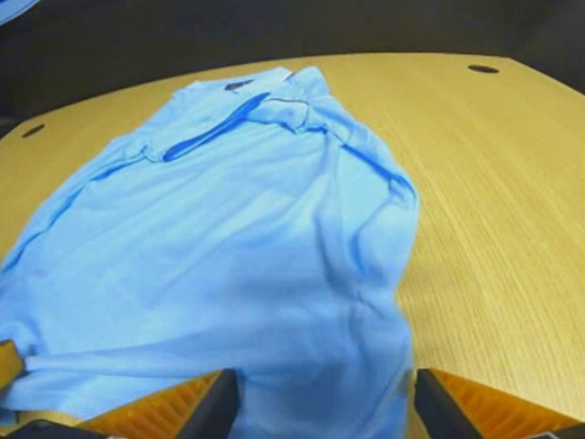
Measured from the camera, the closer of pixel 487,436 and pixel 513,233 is pixel 487,436.
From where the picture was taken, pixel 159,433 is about 8 cm away.
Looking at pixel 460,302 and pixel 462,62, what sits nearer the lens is pixel 460,302.
